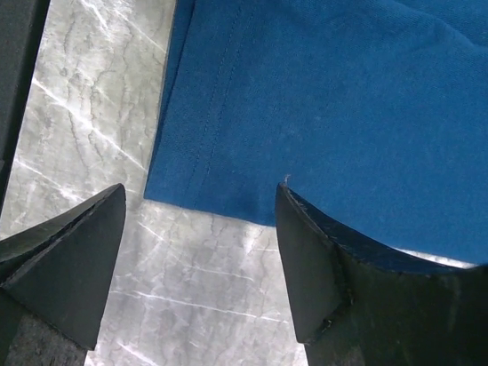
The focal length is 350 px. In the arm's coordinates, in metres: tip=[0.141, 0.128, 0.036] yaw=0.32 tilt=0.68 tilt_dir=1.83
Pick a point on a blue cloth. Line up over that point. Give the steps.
Blue cloth: pixel (332, 75)
Where the gripper would land: (197, 175)
Gap right in the picture ≈ 0.066 m
Gap up in the picture ≈ 0.051 m
Picture right, in the arm's axes = (cos(yaw), sin(yaw)) = (cos(0.32), sin(0.32)) = (0.949, 0.315)
Picture up, in the arm's axes = (-sin(yaw), cos(yaw)) = (-0.315, 0.949)
Move = gap right × picture right + gap up × picture up = 0.066 × (0.949, 0.315) + 0.051 × (-0.315, 0.949) = (0.047, 0.069) m
Goal = tip + move = (0.141, 0.128) + (0.047, 0.069) = (0.188, 0.197) m
Distance to move = √(0.047² + 0.069²) = 0.083 m
Lined up to begin with (within 0.02 m)? 0.083 ≥ 0.02, so no
